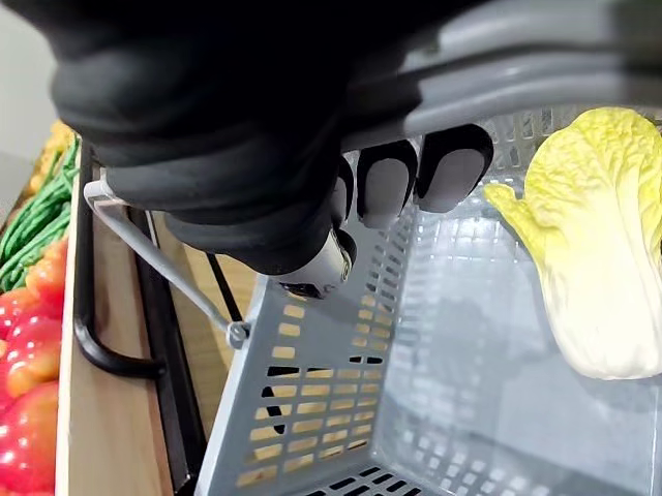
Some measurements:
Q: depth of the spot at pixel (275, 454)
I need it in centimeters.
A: 21.6 centimeters
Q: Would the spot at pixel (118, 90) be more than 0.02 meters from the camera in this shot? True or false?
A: True
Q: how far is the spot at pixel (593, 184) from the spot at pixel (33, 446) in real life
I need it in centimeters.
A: 43.9 centimeters
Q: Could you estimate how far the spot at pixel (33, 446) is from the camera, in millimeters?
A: 243 millimeters
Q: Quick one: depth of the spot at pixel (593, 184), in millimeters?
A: 187 millimeters
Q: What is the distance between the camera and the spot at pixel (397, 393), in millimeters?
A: 300 millimeters
